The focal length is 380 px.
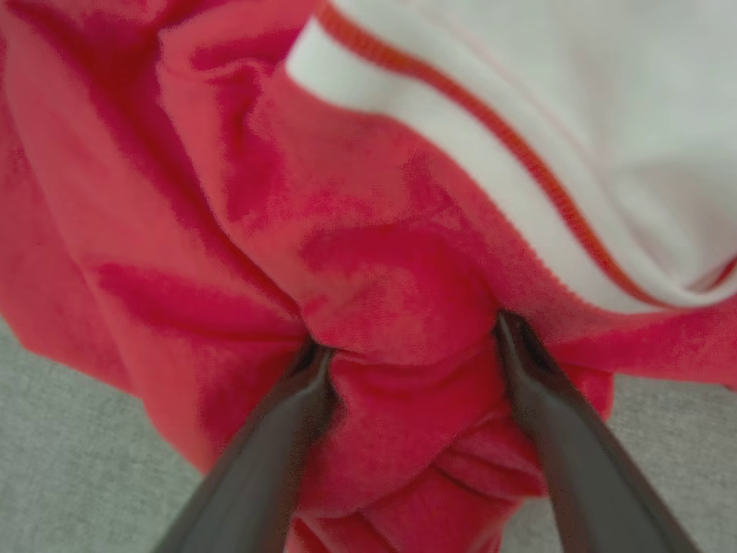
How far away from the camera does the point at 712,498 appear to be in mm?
77

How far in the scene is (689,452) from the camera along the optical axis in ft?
0.262

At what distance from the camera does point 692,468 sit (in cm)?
7.9

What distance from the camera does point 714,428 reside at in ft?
0.262
